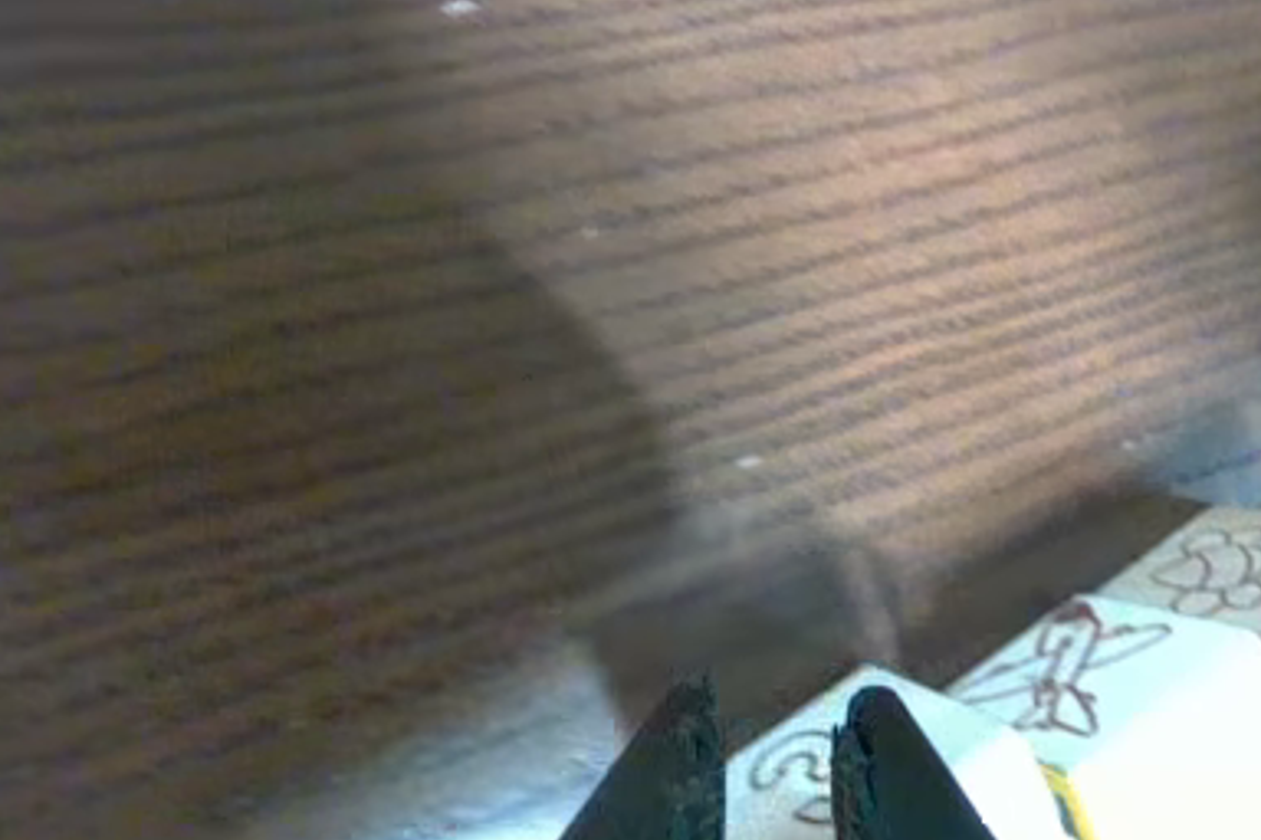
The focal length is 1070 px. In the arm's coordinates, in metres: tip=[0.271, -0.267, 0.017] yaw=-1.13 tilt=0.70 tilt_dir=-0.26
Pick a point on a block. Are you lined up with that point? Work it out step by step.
Block: pixel (1154, 707)
Where the gripper would land if it went straight down: (658, 680)
Gap right in the image ~ 0.046 m
Gap up in the image ~ -0.002 m
Image right, in the arm's axes = (cos(yaw), sin(yaw)) = (cos(-1.13), sin(-1.13)) = (0.427, -0.904)
Image up, in the arm's axes = (-sin(yaw), cos(yaw)) = (0.904, 0.427)
Move = gap right * image right + gap up * image up = 0.046 * (0.427, -0.904) + (-0.002) * (0.904, 0.427) = (0.018, -0.042) m
Target = tip + move = (0.271, -0.267) + (0.018, -0.042) = (0.289, -0.309) m
Length of the move = sqrt(0.018**2 + (-0.042)**2) = 0.046 m
Lined up (within 0.02 m)? 0.046 >= 0.02, so no
